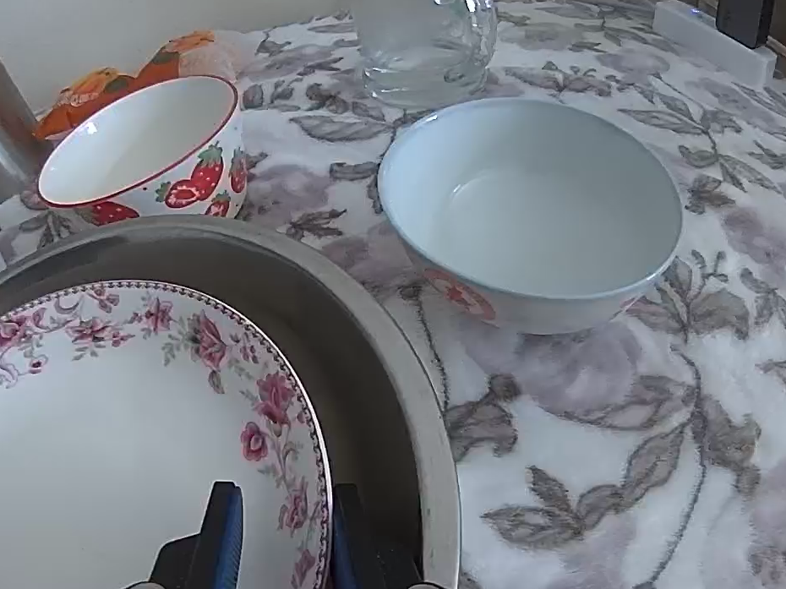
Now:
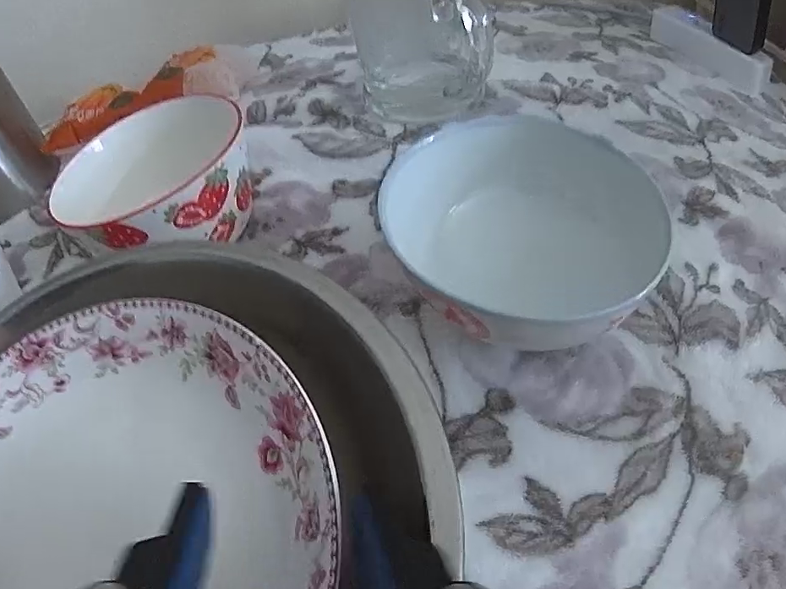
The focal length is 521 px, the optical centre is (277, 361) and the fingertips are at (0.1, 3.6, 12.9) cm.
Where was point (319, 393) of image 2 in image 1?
[312, 375]
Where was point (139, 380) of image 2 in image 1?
[119, 363]
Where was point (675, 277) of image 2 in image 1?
[683, 265]
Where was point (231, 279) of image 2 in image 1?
[222, 258]
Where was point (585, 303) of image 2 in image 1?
[594, 283]
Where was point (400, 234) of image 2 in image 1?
[401, 213]
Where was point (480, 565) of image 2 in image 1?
[485, 560]
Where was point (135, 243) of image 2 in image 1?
[124, 220]
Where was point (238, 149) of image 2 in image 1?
[233, 129]
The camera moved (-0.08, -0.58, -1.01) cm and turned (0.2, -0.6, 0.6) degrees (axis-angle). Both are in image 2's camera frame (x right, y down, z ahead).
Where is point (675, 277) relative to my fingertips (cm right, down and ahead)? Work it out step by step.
Match in image 1: (683, 265)
Lens distortion: too large to triangulate
Estimated depth ≈ 18.6 cm
Right of the camera ≈ 18.3 cm
Down from the camera ≈ -3.9 cm
From the fingertips = (right, down, depth) − fingertips = (18.3, -3.9, 18.6) − (0.1, 3.6, 12.9) = (18.2, -7.5, 5.7) cm
Would the fingertips close on that exact spot? no
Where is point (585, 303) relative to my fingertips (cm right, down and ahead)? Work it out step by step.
Match in image 1: (594, 283)
Lens distortion: too large to triangulate
Estimated depth ≈ 17.7 cm
Right of the camera ≈ 12.0 cm
Down from the camera ≈ -2.2 cm
From the fingertips = (right, down, depth) − fingertips = (12.0, -2.2, 17.7) − (0.1, 3.6, 12.9) = (11.9, -5.8, 4.8) cm
Would the fingertips close on that exact spot? no
